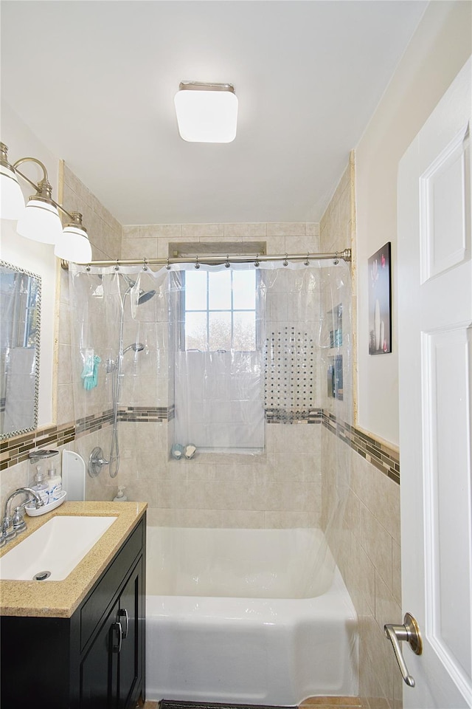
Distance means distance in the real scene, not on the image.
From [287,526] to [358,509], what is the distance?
2.66ft

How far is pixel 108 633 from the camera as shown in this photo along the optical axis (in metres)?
1.15

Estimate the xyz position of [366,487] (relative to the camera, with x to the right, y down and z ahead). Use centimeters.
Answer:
(60, 60, 150)

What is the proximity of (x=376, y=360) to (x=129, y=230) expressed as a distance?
2104 mm

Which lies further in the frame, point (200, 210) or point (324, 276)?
point (200, 210)

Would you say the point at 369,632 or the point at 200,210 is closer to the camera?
the point at 369,632

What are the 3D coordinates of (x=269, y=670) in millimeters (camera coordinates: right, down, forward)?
(155, 1455, 1524)

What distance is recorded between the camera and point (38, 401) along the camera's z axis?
1.58 m

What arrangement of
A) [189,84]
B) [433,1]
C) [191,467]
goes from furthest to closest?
[191,467] > [189,84] > [433,1]

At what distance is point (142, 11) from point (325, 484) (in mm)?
2375

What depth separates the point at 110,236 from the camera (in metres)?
2.37

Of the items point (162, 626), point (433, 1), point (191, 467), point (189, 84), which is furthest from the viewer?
point (191, 467)

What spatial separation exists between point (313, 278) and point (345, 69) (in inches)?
35.7

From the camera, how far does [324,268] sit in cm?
187

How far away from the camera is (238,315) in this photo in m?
1.89

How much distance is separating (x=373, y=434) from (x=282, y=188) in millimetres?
1541

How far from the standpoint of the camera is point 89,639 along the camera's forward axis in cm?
102

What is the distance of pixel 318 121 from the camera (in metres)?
1.50

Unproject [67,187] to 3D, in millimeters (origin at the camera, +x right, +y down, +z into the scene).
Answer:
(-939, -927, 1840)

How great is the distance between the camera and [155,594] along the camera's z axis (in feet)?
6.15

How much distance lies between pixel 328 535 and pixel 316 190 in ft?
7.08

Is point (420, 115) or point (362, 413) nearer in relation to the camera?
point (420, 115)

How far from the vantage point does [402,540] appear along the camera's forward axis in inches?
29.7
